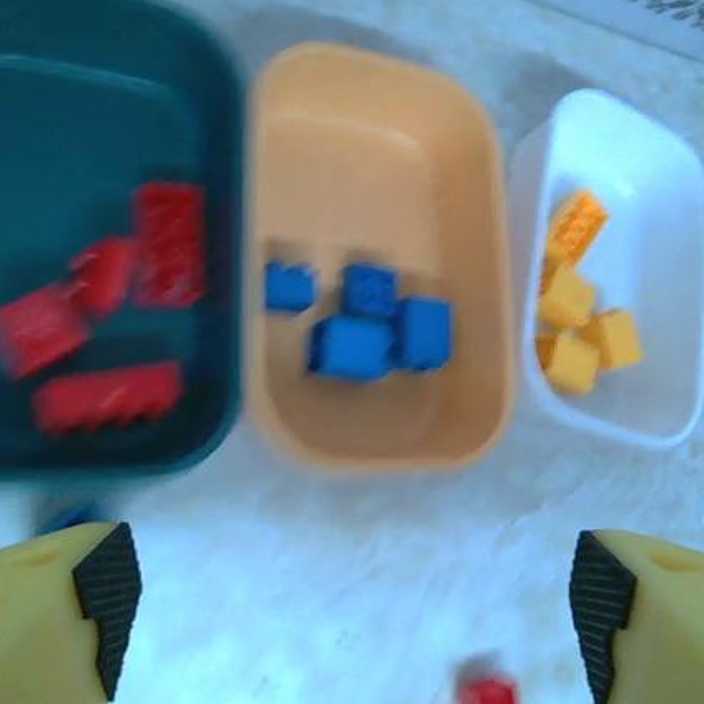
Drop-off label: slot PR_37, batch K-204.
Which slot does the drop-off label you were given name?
The label names slot PR_37.
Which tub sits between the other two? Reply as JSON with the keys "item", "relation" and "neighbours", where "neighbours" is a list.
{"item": "orange tub", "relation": "between", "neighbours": ["dark teal tub", "white tub"]}
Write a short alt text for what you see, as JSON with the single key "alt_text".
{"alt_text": "Toy bricks sorted by colour into three tubs on a pale surface, seen between two yellow gripper fingers."}
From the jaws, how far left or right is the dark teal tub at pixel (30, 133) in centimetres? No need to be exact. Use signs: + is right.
-18
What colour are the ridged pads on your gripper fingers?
The ridged pads are dark grey or black.
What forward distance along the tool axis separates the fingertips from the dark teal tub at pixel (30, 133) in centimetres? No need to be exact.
30
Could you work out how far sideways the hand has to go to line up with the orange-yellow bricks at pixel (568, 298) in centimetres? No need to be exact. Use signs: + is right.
15
